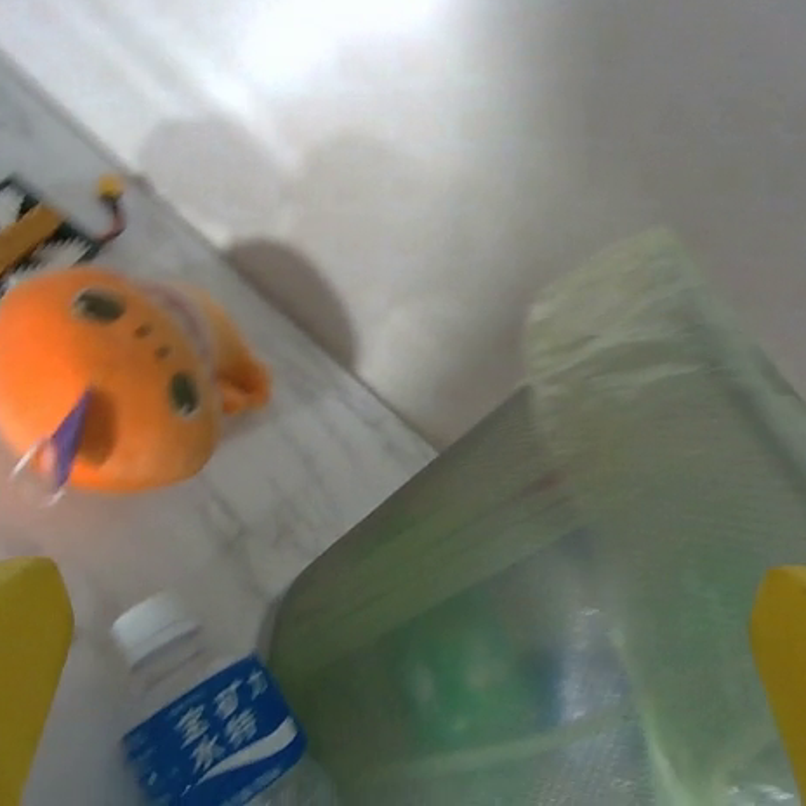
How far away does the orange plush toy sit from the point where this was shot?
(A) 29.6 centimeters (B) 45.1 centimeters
A
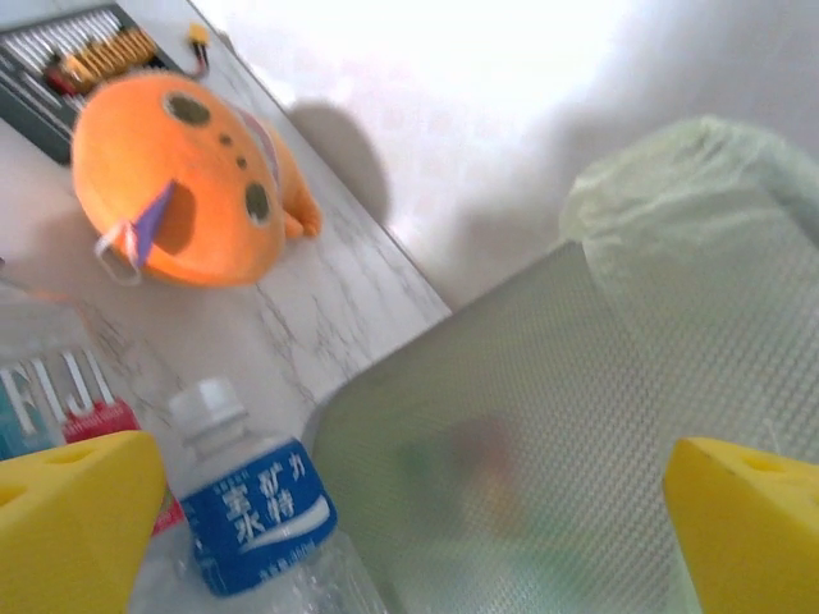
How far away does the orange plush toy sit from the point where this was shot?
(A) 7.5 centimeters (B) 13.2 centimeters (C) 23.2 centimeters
C
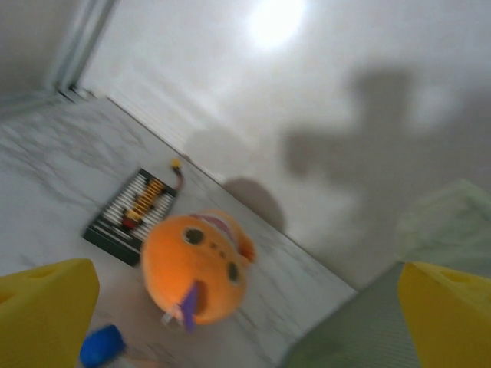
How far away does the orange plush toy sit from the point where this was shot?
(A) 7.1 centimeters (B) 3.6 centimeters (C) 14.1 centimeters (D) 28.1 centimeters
D
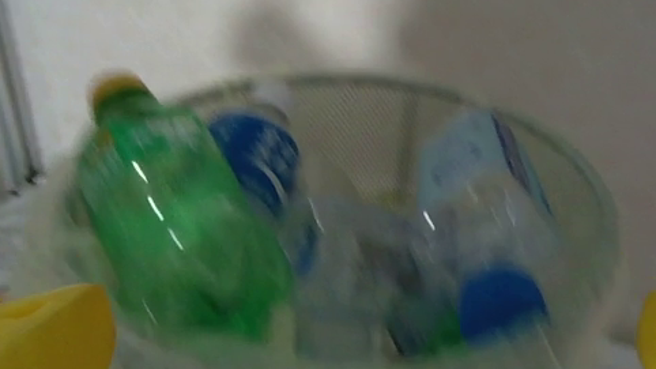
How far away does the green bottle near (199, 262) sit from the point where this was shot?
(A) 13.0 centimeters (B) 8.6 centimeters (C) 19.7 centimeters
C
